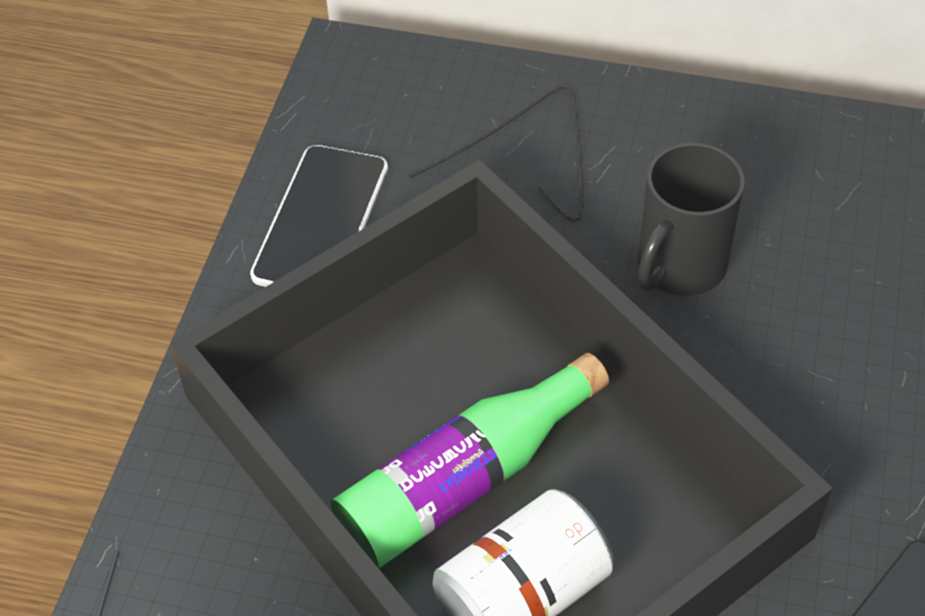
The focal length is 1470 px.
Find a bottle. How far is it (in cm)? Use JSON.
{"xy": [460, 462], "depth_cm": 107.0}
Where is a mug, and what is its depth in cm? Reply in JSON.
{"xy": [686, 236], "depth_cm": 117.0}
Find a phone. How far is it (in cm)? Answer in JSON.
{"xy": [319, 209], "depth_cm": 128.6}
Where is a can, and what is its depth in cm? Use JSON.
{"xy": [528, 563], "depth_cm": 100.3}
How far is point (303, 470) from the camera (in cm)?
113.5
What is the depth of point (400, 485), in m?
1.06
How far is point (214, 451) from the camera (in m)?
1.15
